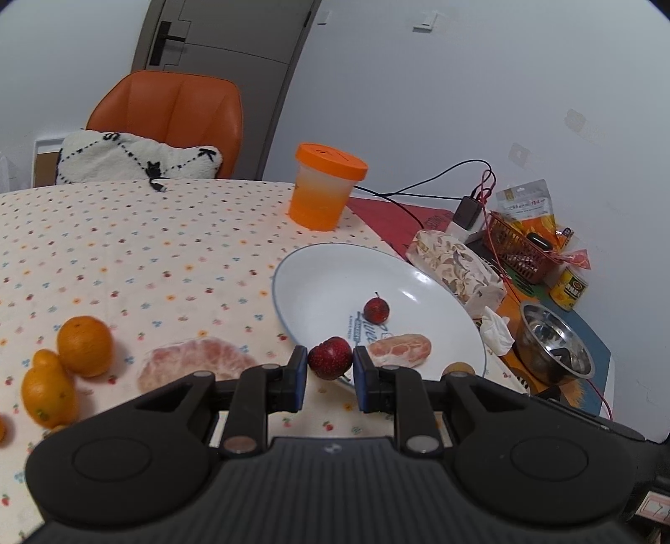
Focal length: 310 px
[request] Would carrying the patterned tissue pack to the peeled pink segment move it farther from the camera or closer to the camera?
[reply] closer
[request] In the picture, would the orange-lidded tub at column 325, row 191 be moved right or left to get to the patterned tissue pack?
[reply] right
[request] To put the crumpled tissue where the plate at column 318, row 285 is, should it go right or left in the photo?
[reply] left
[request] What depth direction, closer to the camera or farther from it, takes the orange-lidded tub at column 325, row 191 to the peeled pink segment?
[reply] closer
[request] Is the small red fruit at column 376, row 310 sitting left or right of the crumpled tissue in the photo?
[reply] left
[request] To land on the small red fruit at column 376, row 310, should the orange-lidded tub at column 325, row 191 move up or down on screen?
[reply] down
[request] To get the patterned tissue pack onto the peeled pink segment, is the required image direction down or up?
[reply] down
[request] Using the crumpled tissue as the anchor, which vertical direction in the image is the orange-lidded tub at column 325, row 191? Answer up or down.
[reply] up
